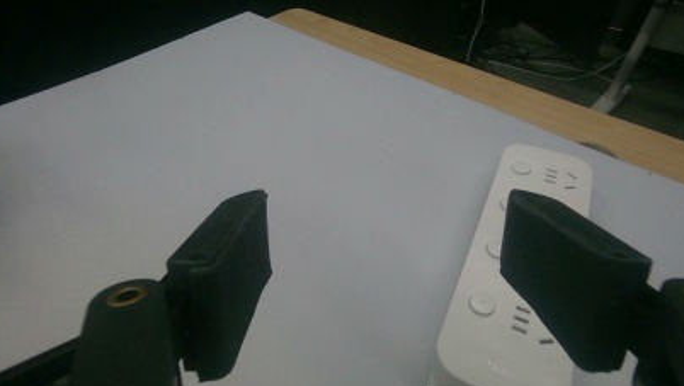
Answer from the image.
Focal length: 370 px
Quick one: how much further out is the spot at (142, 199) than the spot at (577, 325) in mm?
By about 251 millimeters.
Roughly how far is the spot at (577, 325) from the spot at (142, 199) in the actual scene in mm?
My estimate is 337 millimeters.
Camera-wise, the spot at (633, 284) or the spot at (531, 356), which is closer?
The closer one is the spot at (633, 284).
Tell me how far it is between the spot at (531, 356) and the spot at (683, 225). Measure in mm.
Approximately 193 millimeters.
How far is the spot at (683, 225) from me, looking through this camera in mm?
Roughly 277 millimeters.
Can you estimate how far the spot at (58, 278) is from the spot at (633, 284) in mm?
roughly 340 millimeters
